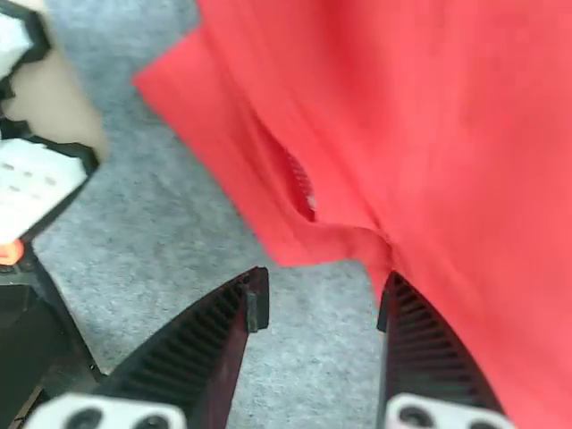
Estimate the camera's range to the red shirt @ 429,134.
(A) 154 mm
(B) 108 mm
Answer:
(A)
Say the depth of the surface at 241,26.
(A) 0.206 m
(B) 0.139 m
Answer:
(B)
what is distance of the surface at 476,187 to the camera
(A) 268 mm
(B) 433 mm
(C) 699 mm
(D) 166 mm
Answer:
(D)
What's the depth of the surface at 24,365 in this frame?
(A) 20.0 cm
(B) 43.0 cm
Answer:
(A)
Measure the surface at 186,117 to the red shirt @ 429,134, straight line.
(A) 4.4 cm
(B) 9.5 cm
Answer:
(B)
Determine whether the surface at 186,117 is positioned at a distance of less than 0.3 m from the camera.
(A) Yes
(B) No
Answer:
(A)
